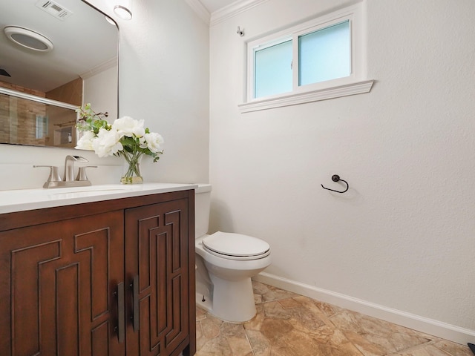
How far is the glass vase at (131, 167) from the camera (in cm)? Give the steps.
Edges: (129, 153), (129, 184)
Real size: about 19.0 cm
Size in pixels = 184 - 153 = 31 px
Focal length: about 200 px
Distance from the camera = focal length * real size / size in pixels = 200 * 19.0 / 31 = 122.6 cm
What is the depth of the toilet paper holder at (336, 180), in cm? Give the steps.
Edges: (321, 184), (346, 192)
Real size: about 19.2 cm
Size in pixels = sqrt((346 - 321)^2 + (192 - 184)^2) = 26 px
Distance from the camera = focal length * real size / size in pixels = 200 * 19.2 / 26 = 147.7 cm
